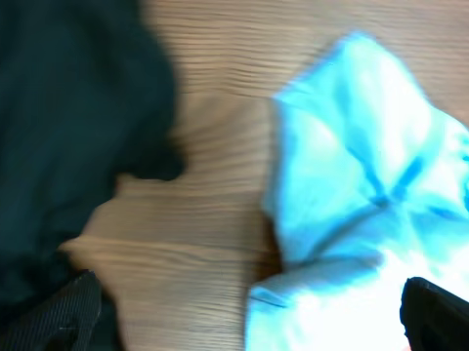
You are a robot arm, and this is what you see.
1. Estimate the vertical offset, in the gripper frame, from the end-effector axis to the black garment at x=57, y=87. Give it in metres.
It's 0.032 metres up.
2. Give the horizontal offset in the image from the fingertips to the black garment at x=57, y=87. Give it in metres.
Best guess: 0.136 metres left.
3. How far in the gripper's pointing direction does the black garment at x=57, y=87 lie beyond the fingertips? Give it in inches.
Something like 6.0 inches.
